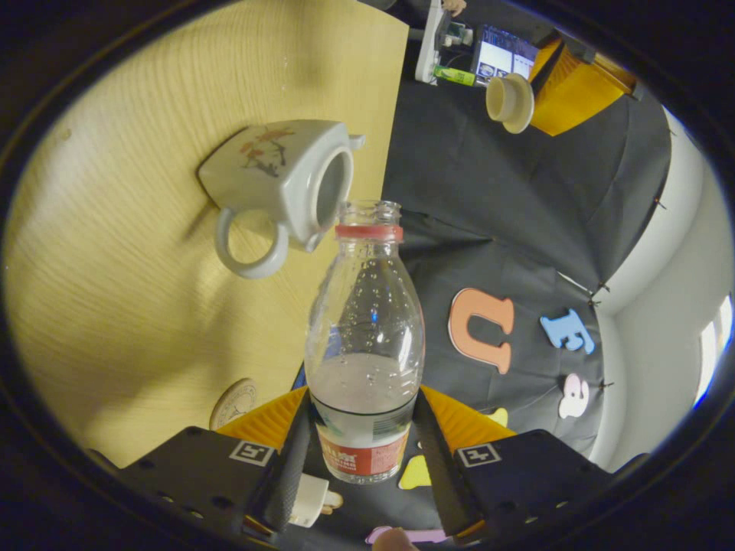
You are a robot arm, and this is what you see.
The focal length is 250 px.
**Question:** Next: the surface at (x=290, y=324) or the surface at (x=353, y=259), which is closer to the camera? Format: JSON
**Answer:** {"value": "surface at (x=353, y=259)"}

**Question:** Which has the larger distance to the camera, the surface at (x=380, y=370) or the surface at (x=271, y=150)? Format: JSON
**Answer:** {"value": "surface at (x=271, y=150)"}

**Question:** The surface at (x=164, y=370): less than 26 cm from camera? Format: JSON
**Answer:** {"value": true}

**Question:** The surface at (x=476, y=311) is how far from the camera? [centimeters] No need to be exact. Format: JSON
**Answer:** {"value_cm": 73}

**Question:** Measure how far the surface at (x=290, y=324) and the surface at (x=271, y=150) are from each other. [centimeters] No need to be exact. Format: JSON
**Answer:** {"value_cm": 29}

**Question:** What's the spatial distance between the surface at (x=476, y=311) and the surface at (x=164, y=370)? [centimeters] No need to be exact. Format: JSON
**Answer:** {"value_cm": 78}

